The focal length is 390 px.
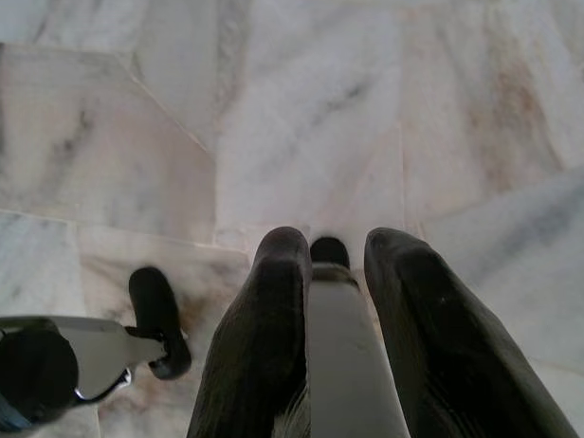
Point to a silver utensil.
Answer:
[349, 362]

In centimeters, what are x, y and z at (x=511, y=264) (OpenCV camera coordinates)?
(36.5, 7.7, 62.7)

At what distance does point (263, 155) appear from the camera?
67.9cm

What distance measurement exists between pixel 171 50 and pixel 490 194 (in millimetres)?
625

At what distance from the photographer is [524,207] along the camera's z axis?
2.057 feet

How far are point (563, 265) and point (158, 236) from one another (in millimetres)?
694

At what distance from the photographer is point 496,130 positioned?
63.6 cm

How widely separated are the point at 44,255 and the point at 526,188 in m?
0.875

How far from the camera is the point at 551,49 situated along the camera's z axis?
2.071 feet

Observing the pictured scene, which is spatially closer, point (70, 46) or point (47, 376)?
point (47, 376)

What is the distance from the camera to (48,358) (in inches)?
14.09

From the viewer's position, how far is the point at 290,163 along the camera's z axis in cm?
67.3

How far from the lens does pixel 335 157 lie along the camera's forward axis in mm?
663

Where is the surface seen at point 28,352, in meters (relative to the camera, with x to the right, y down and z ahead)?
(-0.235, 0.119, 0.344)

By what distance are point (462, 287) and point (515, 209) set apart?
25.49 inches

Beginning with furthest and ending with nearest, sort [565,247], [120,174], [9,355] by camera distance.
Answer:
[120,174]
[565,247]
[9,355]

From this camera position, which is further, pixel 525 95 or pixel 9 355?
pixel 525 95

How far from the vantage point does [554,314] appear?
61.8 centimetres
